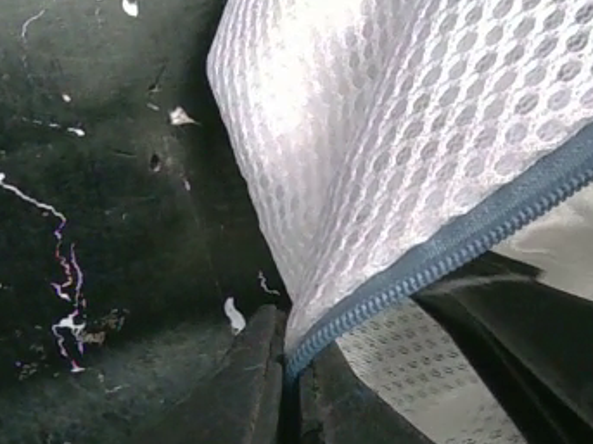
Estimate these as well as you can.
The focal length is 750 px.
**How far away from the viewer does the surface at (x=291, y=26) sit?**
153 mm

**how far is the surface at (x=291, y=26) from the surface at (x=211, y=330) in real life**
92 mm

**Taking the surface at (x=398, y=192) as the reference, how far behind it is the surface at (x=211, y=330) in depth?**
98 mm

